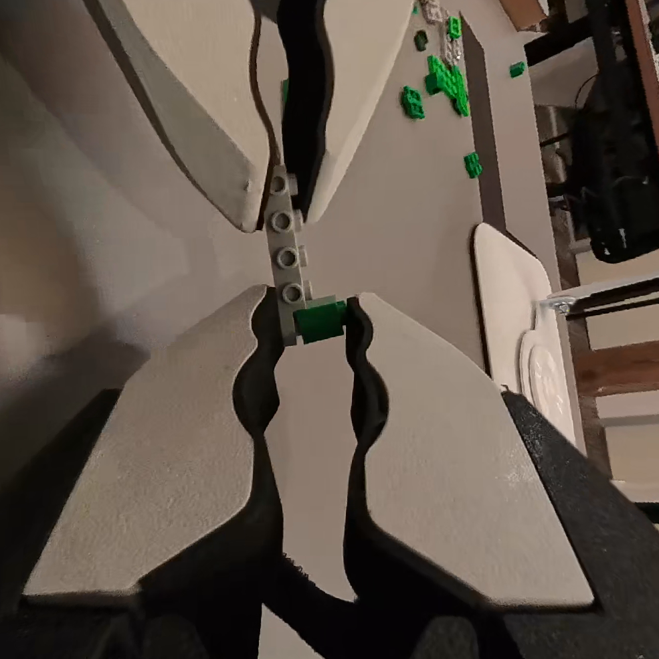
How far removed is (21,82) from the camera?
0.438 feet

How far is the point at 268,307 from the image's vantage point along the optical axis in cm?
11.7

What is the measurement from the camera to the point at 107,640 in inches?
2.25

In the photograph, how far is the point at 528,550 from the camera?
6.8 centimetres

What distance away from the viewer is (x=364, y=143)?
0.272 metres

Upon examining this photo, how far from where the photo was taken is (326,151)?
0.114 meters

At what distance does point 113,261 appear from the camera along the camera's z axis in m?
0.145
